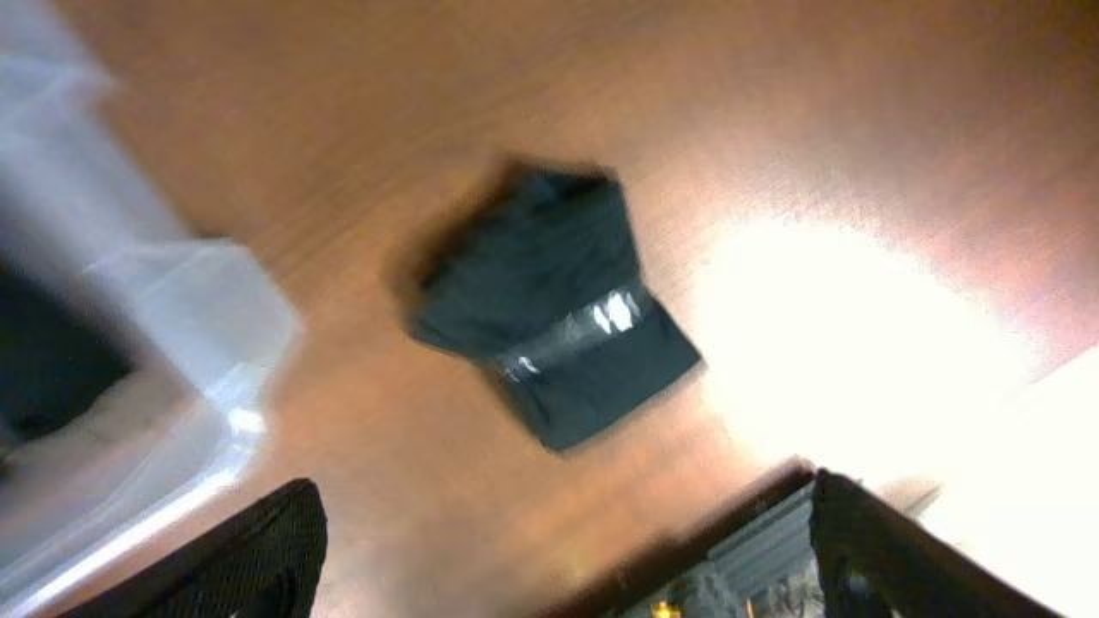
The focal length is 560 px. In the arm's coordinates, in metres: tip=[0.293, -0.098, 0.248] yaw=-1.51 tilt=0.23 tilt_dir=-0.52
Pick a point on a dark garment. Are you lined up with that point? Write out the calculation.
Dark garment: at (62, 366)
Going straight down, the gripper lands at: (493, 269)
Gap right in the image ≈ -0.248 m
Gap up in the image ≈ -0.054 m
Image right, in the arm's axes = (cos(yaw), sin(yaw)) = (cos(-1.51), sin(-1.51)) = (0.061, -0.998)
Image up, in the arm's axes = (-sin(yaw), cos(yaw)) = (0.998, 0.061)
Move = gap right × image right + gap up × image up = -0.248 × (0.061, -0.998) + (-0.054) × (0.998, 0.061) = (-0.069, 0.244) m
New position = tip + move = (0.293, -0.098) + (-0.069, 0.244) = (0.224, 0.146) m
Length of the move = √((-0.069)² + 0.244²) = 0.254 m
Lined up (within 0.02 m)? 0.254 ≥ 0.02, so no
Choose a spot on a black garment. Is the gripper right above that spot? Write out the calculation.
Black garment: at (546, 254)
Going straight down, the gripper lands at: (493, 269)
Gap right in the image ≈ 0.032 m
Gap up in the image ≈ 0.008 m
Image right, in the arm's axes = (cos(yaw), sin(yaw)) = (cos(-1.51), sin(-1.51)) = (0.061, -0.998)
Image up, in the arm's axes = (-sin(yaw), cos(yaw)) = (0.998, 0.061)
Move = gap right × image right + gap up × image up = 0.032 × (0.061, -0.998) + 0.008 × (0.998, 0.061) = (0.010, -0.031) m
New position = tip + move = (0.293, -0.098) + (0.010, -0.031) = (0.303, -0.129) m
Length of the move = √(0.010² + (-0.031)²) = 0.033 m
Lined up (within 0.02 m)? 0.033 ≥ 0.02, so no
